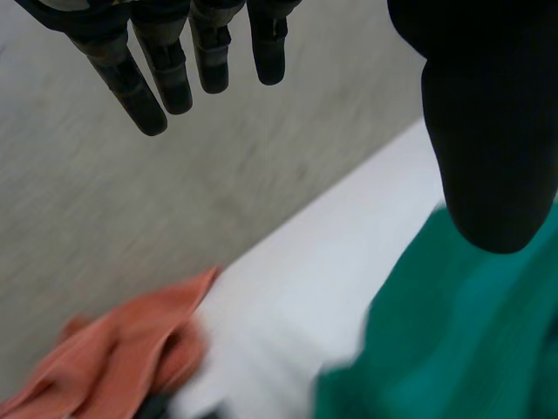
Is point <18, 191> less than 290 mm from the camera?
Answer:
No.
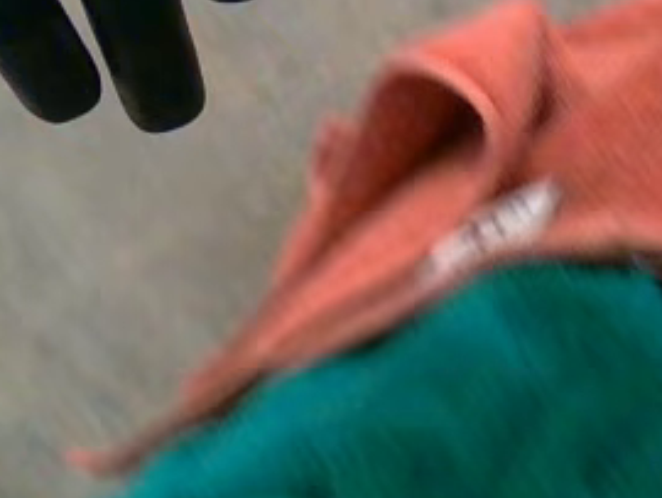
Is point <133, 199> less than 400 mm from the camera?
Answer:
No.
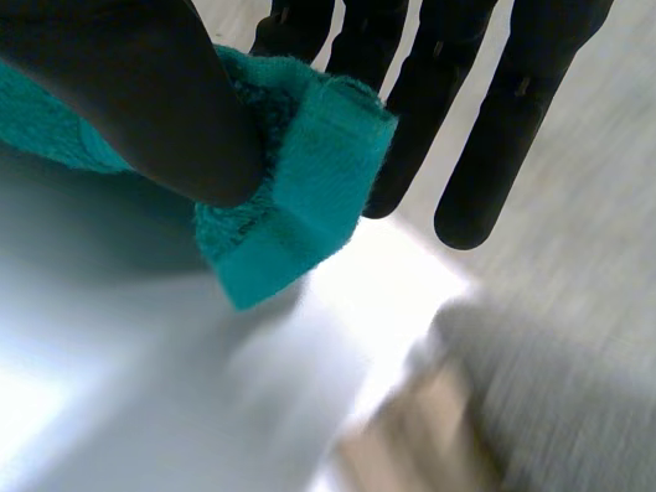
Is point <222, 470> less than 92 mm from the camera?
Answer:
No.
